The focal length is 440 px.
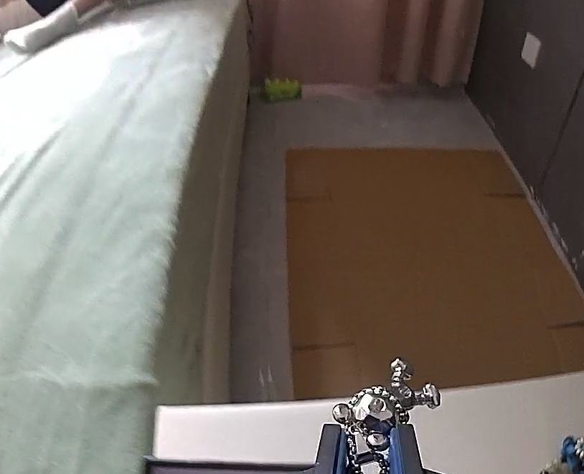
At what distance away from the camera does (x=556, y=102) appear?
974 millimetres

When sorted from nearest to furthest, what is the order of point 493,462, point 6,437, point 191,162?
1. point 493,462
2. point 6,437
3. point 191,162

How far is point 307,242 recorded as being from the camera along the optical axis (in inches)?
40.70

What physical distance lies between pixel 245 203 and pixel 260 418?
2.917 feet

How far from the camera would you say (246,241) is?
104.9cm

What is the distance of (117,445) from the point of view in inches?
11.12

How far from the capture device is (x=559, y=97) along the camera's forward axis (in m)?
0.962

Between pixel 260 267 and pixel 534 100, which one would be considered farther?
pixel 534 100

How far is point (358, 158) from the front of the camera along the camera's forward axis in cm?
127.6

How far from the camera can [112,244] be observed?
17.27 inches

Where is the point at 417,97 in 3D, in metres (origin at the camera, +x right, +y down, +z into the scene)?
(0.444, -0.539, 1.561)

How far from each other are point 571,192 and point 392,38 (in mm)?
812

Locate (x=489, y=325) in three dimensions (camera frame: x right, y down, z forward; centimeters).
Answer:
(40.6, 17.6, 83.4)

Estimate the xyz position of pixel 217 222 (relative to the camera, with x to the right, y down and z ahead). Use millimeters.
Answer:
(-121, -25, 711)

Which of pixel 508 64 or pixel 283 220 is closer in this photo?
pixel 283 220

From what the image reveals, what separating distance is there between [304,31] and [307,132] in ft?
1.207

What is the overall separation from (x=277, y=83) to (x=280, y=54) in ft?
0.367

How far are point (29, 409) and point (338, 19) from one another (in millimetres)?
1392

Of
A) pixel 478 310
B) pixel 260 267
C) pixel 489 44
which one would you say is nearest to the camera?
pixel 478 310

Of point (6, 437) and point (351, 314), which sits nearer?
point (6, 437)

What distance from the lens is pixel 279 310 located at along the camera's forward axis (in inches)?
35.36

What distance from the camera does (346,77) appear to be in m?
1.523

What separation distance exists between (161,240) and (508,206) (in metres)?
0.979
